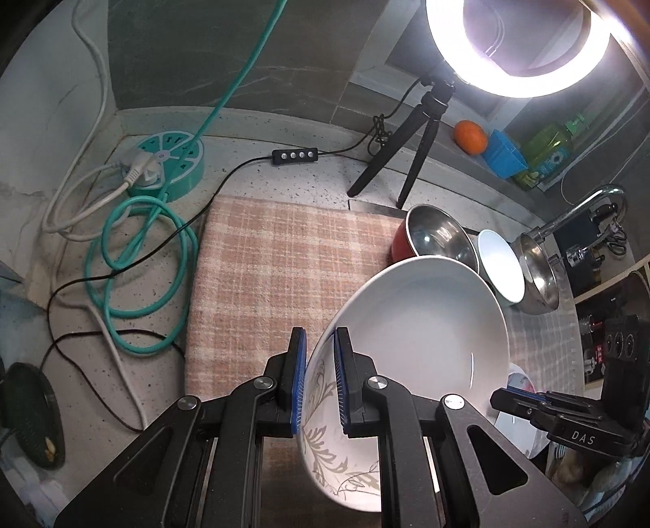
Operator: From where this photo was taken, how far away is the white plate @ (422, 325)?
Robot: about 16 cm
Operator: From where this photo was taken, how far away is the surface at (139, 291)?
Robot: about 21 cm
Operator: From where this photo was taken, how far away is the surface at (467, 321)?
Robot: about 17 cm
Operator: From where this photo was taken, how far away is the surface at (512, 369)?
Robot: about 25 cm
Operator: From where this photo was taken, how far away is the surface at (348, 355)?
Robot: about 9 cm
